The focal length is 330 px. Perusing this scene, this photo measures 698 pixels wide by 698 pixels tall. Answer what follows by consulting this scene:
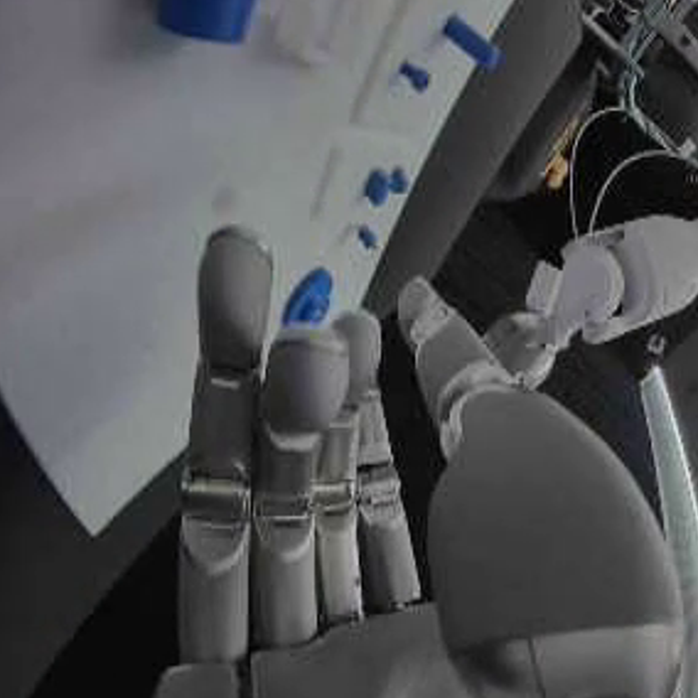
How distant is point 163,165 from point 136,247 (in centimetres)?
3.2

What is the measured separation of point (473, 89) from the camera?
322 millimetres

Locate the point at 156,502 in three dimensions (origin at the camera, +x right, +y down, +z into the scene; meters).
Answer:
(-0.203, 0.115, 0.296)

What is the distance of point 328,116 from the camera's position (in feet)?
0.648

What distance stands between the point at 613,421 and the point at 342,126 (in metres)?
2.224

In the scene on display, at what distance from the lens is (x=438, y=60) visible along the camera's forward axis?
0.232 meters

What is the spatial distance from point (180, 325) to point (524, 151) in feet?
4.903

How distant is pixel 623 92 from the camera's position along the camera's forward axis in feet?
2.967

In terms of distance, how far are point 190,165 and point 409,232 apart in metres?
0.382

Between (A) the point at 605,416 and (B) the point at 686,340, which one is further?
(B) the point at 686,340

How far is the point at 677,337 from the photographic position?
80.55 inches

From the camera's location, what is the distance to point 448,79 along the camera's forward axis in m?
0.269

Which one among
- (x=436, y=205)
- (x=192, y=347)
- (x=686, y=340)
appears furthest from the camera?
(x=686, y=340)

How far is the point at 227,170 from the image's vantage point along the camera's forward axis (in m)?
0.163

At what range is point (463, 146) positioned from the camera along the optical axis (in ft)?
1.381

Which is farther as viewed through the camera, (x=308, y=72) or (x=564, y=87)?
(x=564, y=87)

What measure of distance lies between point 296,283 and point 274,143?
0.131 metres

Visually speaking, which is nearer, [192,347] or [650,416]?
[192,347]

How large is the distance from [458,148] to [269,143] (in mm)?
335

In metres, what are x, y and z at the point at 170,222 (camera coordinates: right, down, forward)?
(-0.088, -0.051, 0.151)

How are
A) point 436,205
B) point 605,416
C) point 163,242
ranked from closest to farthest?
point 163,242 → point 436,205 → point 605,416

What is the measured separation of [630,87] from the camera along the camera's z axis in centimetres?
74.8

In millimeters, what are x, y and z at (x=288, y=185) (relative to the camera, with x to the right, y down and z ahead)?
(-41, -86, 212)
